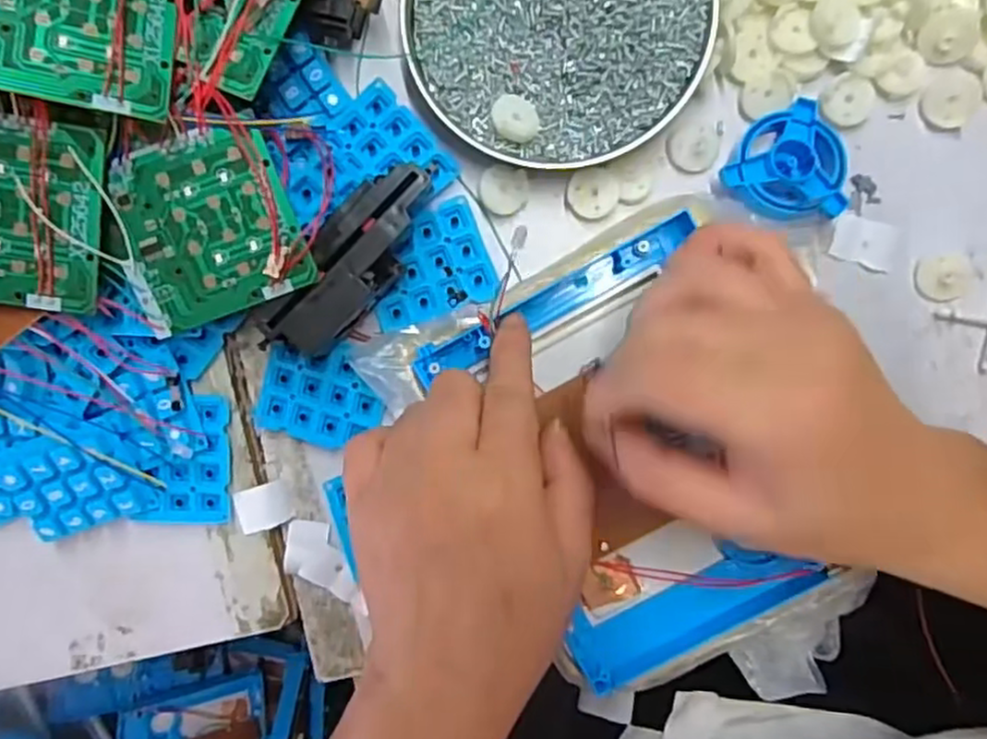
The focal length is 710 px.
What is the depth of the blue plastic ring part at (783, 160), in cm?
32.5
